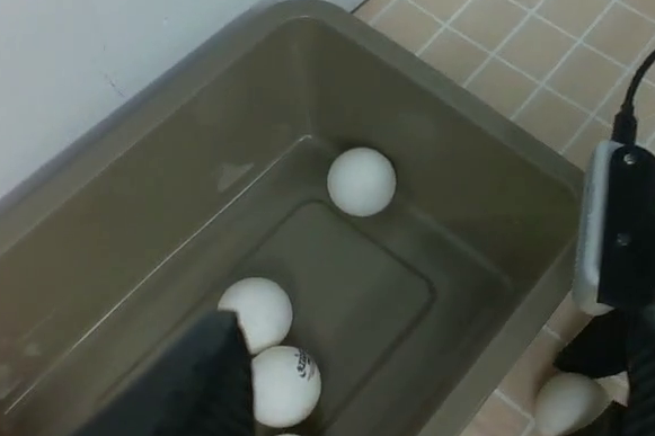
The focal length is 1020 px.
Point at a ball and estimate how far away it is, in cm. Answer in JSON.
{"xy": [363, 174], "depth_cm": 57.0}
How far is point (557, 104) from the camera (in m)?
0.667
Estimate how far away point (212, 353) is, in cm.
10.1
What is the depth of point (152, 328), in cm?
55.2
